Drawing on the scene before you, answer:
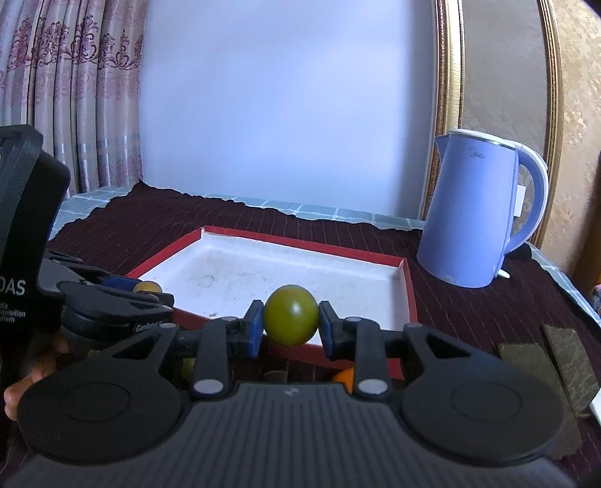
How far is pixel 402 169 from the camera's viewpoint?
2.625 feet

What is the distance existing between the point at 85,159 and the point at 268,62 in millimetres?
799

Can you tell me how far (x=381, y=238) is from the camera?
51.4 centimetres

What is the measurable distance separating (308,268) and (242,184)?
2.308 feet

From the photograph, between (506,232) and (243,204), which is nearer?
(506,232)

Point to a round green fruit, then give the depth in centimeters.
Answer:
[291,314], 12.4 centimeters

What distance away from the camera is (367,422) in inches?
1.77

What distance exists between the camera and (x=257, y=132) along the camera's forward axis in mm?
933

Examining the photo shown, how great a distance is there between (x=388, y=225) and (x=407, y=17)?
66.9 centimetres

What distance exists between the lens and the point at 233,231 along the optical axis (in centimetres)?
42.7

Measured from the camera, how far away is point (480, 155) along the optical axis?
317 mm

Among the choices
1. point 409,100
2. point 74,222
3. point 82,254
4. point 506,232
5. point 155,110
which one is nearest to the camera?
point 506,232

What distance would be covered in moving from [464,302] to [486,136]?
0.785 ft

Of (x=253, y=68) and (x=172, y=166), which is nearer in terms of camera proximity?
(x=253, y=68)

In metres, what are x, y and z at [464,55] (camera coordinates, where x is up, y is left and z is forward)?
(0.491, -0.468, 0.522)

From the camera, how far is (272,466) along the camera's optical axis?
1.39 inches

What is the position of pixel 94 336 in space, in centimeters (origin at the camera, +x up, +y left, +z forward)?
(-4.8, 9.4, 10.5)

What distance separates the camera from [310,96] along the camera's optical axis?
82.1 cm
